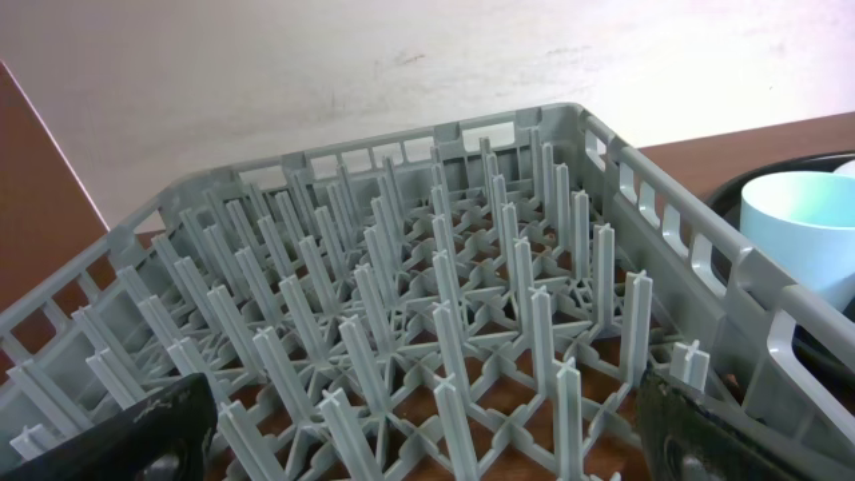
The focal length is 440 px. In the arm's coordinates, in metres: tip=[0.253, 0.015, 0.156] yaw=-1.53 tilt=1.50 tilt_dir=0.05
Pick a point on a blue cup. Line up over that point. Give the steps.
Blue cup: at (802, 227)
Going straight down, the gripper lands: below the image
Error right in the image ≈ 0.205 m
Error up in the image ≈ 0.154 m
Image right, in the arm's axes = (cos(yaw), sin(yaw)) = (cos(-1.53), sin(-1.53)) = (0.041, -0.999)
Image up, in the arm's axes = (-sin(yaw), cos(yaw)) = (0.999, 0.041)
Move = error right · image right + error up · image up = 0.205 · (0.041, -0.999) + 0.154 · (0.999, 0.041) = (0.162, -0.198) m
Goal = tip + move = (0.253, 0.015) + (0.162, -0.198) = (0.415, -0.183) m
Distance to move = √(0.162² + (-0.198)²) = 0.256 m
Already lined up (within 0.02 m)? 0.256 ≥ 0.02, so no
